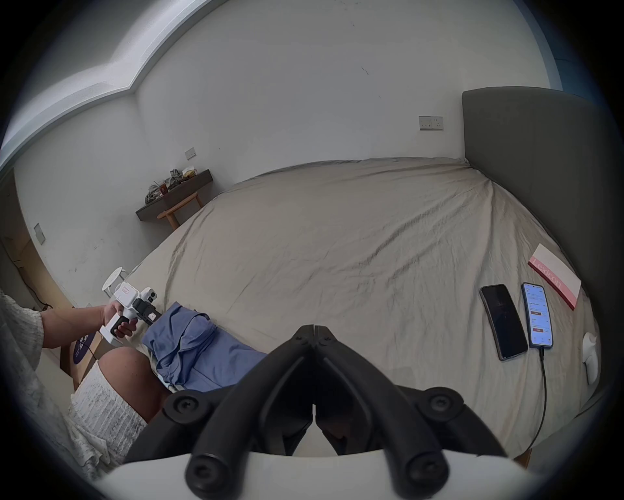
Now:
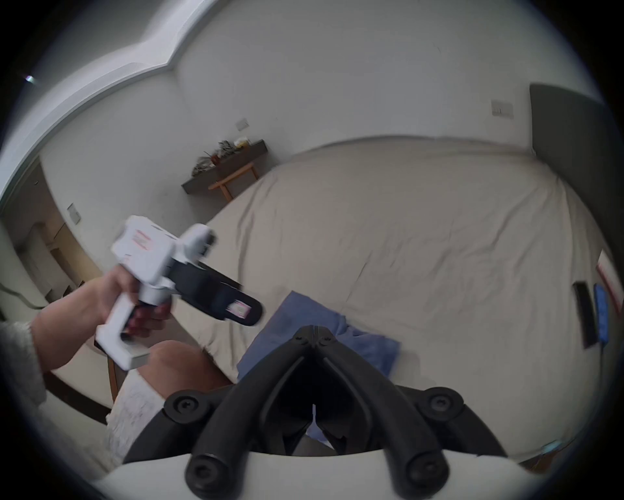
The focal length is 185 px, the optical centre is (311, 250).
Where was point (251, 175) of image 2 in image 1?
[195, 204]
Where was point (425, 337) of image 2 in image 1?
[270, 341]
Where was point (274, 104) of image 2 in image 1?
[218, 135]
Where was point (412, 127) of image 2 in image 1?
[339, 153]
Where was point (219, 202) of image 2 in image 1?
[168, 229]
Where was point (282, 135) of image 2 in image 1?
[225, 165]
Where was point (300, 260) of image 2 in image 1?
[205, 283]
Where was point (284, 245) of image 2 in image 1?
[199, 271]
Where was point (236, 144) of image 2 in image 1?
[184, 173]
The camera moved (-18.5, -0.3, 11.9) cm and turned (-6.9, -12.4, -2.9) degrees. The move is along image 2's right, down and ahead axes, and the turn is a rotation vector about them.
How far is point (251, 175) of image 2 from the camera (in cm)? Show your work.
Match in image 1: (195, 204)
Lens distortion: too large to triangulate
Depth by eye ≈ 157.0 cm
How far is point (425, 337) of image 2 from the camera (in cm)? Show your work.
Match in image 1: (270, 341)
Lens distortion: too large to triangulate
Depth by eye ≈ 22.6 cm
